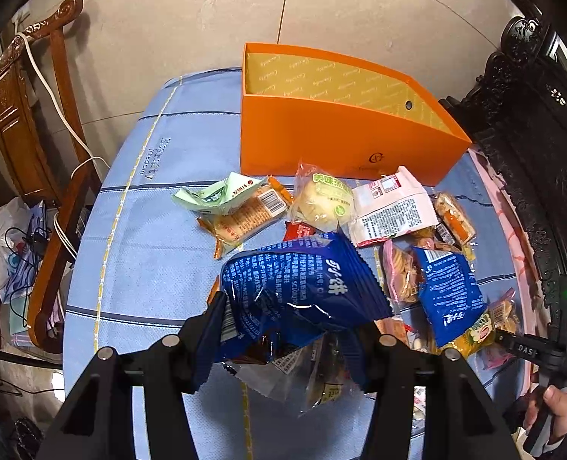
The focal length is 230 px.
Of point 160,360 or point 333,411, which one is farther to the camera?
point 333,411

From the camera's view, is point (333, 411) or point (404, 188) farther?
point (404, 188)

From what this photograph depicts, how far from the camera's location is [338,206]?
23.1 cm

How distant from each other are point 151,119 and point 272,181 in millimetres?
266

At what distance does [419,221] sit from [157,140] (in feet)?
1.23

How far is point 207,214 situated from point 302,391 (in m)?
0.18

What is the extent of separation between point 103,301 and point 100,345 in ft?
0.16

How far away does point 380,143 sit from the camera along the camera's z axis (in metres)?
0.25

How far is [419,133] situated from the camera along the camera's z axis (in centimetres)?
23.4

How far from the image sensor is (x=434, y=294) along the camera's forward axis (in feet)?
0.62

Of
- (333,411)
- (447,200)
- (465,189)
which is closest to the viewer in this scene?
(333,411)

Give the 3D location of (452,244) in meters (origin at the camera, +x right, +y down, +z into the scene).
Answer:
(0.239, 0.017, 0.263)

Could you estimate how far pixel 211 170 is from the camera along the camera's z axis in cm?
28.1

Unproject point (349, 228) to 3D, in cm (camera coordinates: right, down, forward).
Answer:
(7.7, -0.2, 26.5)

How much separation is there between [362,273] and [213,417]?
0.19 meters

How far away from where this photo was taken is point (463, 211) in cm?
26.1

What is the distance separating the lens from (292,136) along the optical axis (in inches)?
9.22

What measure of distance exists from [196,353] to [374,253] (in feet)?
0.77

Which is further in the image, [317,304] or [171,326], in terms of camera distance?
[171,326]

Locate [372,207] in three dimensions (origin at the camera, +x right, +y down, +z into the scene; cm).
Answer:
(10.4, -2.6, 25.8)

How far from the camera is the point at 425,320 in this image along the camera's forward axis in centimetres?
22.4

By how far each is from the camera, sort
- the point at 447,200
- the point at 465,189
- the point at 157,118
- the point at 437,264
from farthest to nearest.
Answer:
the point at 465,189 → the point at 157,118 → the point at 447,200 → the point at 437,264

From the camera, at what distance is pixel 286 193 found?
0.839 feet
